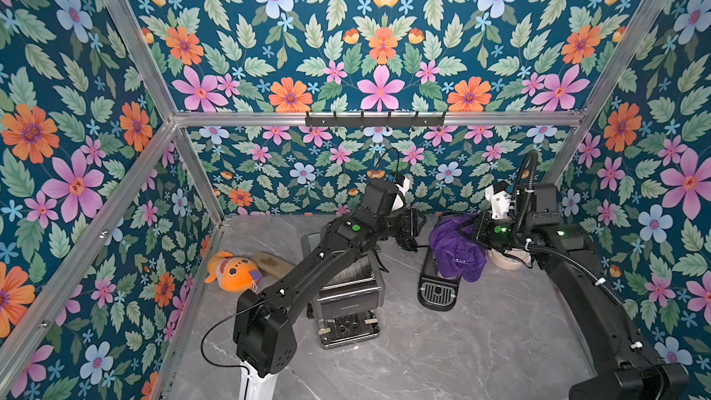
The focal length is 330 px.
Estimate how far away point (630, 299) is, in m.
0.828
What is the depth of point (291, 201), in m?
1.207
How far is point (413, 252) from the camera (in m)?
1.111
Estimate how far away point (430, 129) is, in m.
0.998
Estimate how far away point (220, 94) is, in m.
0.906
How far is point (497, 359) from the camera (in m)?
0.889
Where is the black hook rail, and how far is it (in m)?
(390, 121), 0.933 m
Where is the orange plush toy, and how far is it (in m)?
(237, 274), 0.956 m
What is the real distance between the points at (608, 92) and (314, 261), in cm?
92.1
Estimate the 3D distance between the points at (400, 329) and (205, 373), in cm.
54.6
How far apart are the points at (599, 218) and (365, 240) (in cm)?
74.1
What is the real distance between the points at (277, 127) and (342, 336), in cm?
64.5
